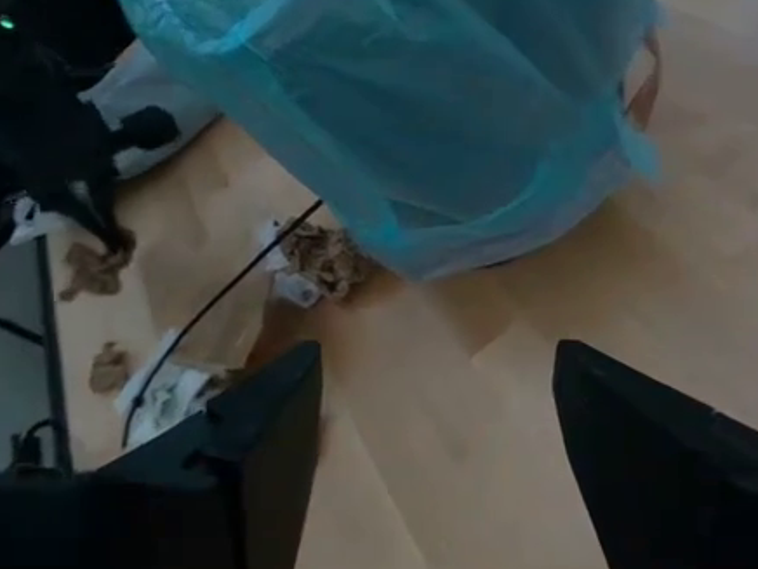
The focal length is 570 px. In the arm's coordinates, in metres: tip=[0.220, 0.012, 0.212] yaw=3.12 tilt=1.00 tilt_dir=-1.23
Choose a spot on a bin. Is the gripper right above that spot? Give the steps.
Bin: pixel (392, 94)
Going straight down, the gripper lands at: (625, 513)
Gap right in the image ≈ -0.024 m
Gap up in the image ≈ 0.119 m
Image right, in the arm's axes = (cos(yaw), sin(yaw)) = (cos(3.12), sin(3.12)) = (-1.000, 0.022)
Image up, in the arm's axes = (-sin(yaw), cos(yaw)) = (-0.022, -1.000)
Move = gap right × image right + gap up × image up = -0.024 × (-1.000, 0.022) + 0.119 × (-0.022, -1.000) = (0.021, -0.120) m
New position = tip + move = (0.220, 0.012) + (0.021, -0.120) = (0.241, -0.108) m
Length of the move = √(0.021² + (-0.120)²) = 0.122 m
Lined up (within 0.02 m)? 0.122 ≥ 0.02, so no
